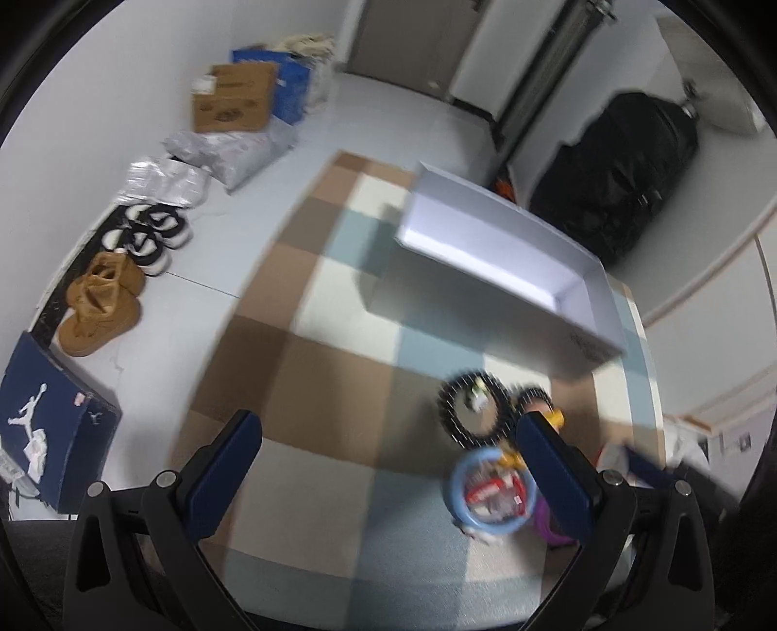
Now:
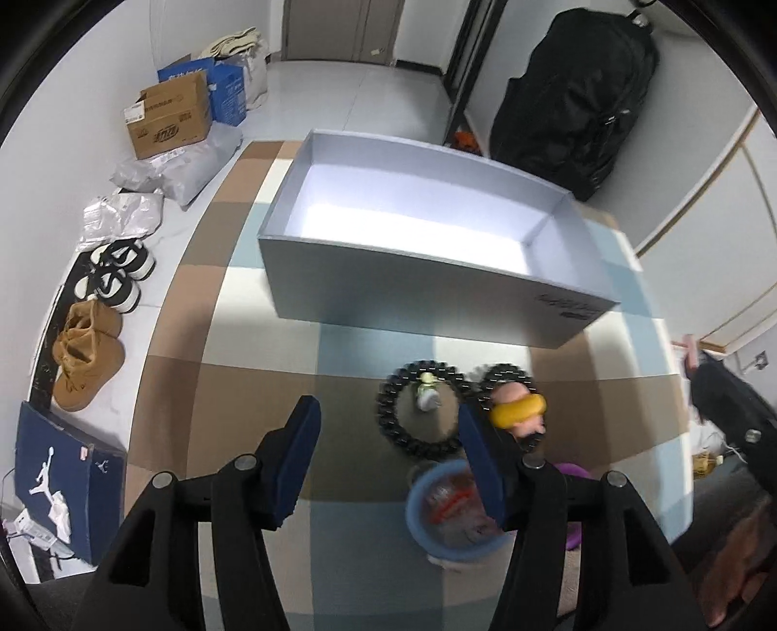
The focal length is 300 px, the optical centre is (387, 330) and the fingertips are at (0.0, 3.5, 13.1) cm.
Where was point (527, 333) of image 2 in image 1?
[551, 365]
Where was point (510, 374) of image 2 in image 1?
[538, 395]
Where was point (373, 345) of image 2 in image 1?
[440, 349]
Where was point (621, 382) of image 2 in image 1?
[616, 420]
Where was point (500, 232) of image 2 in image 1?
[540, 284]
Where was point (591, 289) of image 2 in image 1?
[607, 341]
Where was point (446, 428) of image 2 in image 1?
[486, 426]
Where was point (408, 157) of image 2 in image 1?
[484, 206]
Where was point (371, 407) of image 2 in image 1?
[434, 399]
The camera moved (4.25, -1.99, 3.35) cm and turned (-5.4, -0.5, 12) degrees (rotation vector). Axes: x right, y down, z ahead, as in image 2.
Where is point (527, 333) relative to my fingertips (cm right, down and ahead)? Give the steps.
In image 1: (551, 365)
Lens distortion: large, but it has little effect on this depth
Without the rotation = (551, 365) rotated by (5.4, 0.5, -12) degrees = (555, 302)
Disparity in y = 302 − 333 = -31 px
Pixels from centre = 302 − 330 = -28 px
Depth = (focal length × move down − pixels from centre × move ahead) / disparity = (300 × (-1.99) − (-28) × 3.35) / (-31) = (-597 − (-93.8)) / (-31) = -503.2 / (-31) = 16.2 cm
Right of the camera ≈ 8.2 cm
Down from the camera ≈ 0.2 cm
From the fingertips = (right, down, depth) − fingertips = (8.2, 0.2, 16.2) − (0.0, 3.5, 13.1) = (8.2, -3.3, 3.1) cm
Between the fingers? no
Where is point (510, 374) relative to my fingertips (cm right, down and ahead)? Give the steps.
In image 1: (538, 395)
Lens distortion: large, but it has little effect on this depth
Without the rotation = (538, 395) rotated by (5.4, 0.5, -12) degrees = (547, 334)
Disparity in y = 334 − 374 = -40 px
Pixels from centre = 334 − 330 = 4 px
Depth = (focal length × move down − pixels from centre × move ahead) / disparity = (300 × (-1.99) − 4 × 3.35) / (-40) = (-597 − 13.4) / (-40) = -610.4 / (-40) = 15.3 cm
Right of the camera ≈ 6.7 cm
Down from the camera ≈ 2.4 cm
From the fingertips = (right, down, depth) − fingertips = (6.7, 2.4, 15.3) − (0.0, 3.5, 13.1) = (6.7, -1.1, 2.2) cm
Between the fingers? no
